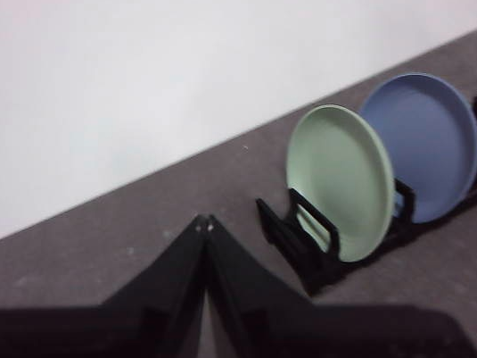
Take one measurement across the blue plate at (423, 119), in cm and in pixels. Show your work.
Actual span ≈ 17.9 cm
Edge pixels: (398, 76), (459, 200)
Apparent span = √((459 - 398)² + (200 - 76)²) = 138 px
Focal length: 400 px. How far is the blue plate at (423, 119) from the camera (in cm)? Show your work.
Depth = focal length × actual span / apparent span = 400 × 17.9 / 138 = 51.9 cm
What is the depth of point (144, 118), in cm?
79.6
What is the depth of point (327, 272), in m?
0.51
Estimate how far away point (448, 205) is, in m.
0.49
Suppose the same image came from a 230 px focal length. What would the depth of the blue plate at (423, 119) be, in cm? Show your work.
Depth = focal length × actual span / apparent span = 230 × 17.9 / 138 = 29.8 cm
